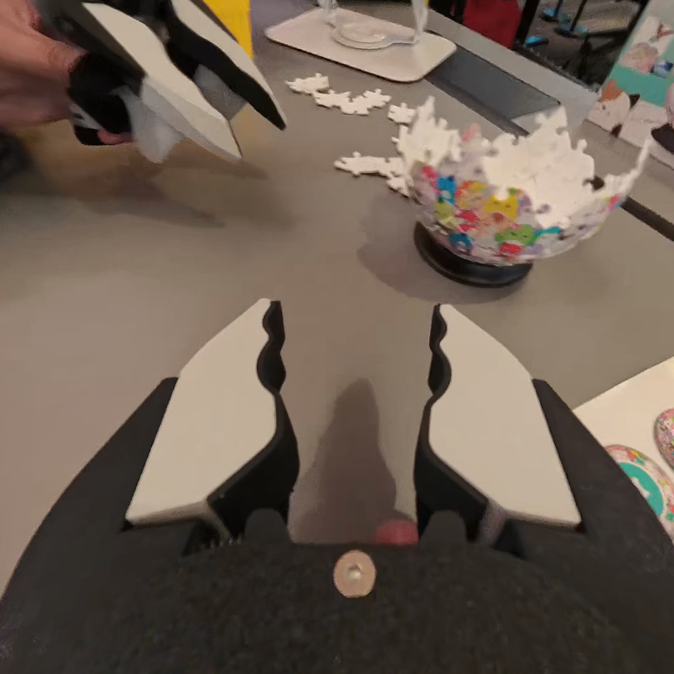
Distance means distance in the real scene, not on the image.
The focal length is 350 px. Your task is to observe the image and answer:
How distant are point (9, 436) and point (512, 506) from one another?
224 millimetres

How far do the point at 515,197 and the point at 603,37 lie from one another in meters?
3.359

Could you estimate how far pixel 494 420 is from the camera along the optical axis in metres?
0.076

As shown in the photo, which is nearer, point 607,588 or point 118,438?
point 607,588

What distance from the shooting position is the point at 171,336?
212 millimetres

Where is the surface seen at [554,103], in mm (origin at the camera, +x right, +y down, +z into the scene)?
(261, -278, 393)

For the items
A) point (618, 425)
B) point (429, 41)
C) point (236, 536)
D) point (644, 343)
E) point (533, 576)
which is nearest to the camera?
point (533, 576)

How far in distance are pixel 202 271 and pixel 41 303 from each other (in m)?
0.093

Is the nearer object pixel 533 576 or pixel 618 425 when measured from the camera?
pixel 533 576

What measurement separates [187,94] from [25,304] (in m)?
0.158

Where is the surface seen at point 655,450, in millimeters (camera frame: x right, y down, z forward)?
(172, 61, 176)

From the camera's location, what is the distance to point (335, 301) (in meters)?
0.229

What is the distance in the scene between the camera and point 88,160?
0.305m

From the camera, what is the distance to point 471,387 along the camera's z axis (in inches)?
3.36

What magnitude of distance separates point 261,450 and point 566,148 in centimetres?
28.3

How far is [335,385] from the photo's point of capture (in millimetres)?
196

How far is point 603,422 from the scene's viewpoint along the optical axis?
0.184 meters

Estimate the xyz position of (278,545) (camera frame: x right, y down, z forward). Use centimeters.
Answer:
(-0.9, 3.2, 5.4)

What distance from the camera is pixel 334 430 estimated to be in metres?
0.182

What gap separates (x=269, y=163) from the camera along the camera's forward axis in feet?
1.019

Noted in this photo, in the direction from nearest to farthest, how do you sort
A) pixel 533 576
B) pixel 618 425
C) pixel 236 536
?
1. pixel 533 576
2. pixel 236 536
3. pixel 618 425

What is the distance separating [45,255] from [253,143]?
0.190 m

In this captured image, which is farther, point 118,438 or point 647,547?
point 118,438
